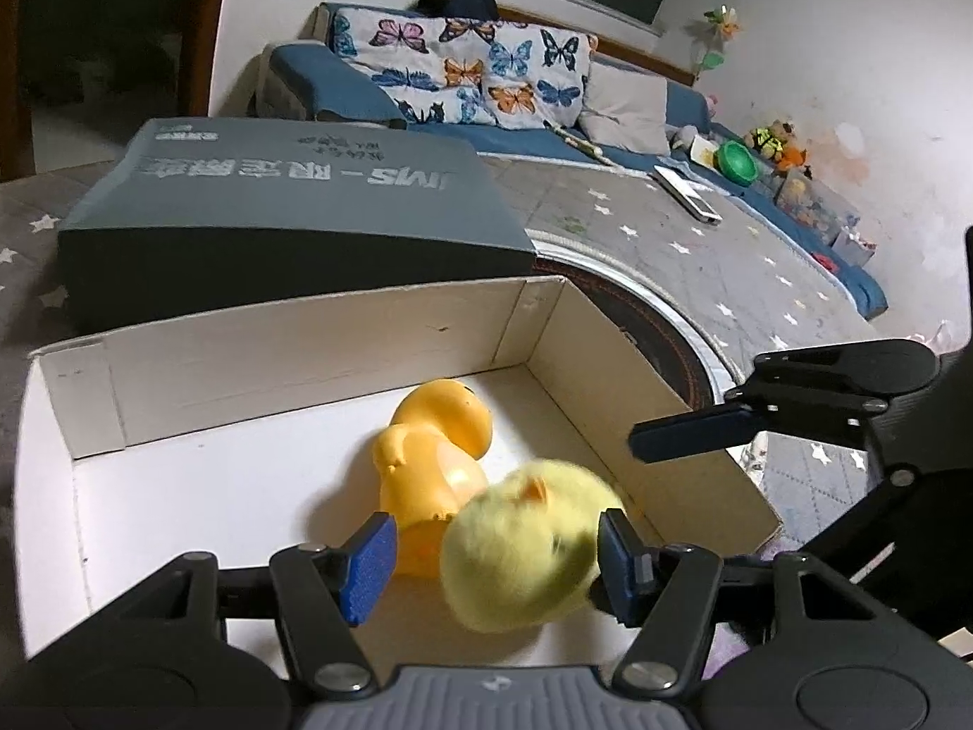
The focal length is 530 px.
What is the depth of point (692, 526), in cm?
24.5
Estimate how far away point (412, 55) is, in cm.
153.4
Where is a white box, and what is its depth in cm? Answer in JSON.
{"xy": [222, 432], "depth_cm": 23.2}
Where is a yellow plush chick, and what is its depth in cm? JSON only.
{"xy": [519, 549], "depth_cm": 14.0}
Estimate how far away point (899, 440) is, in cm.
12.0
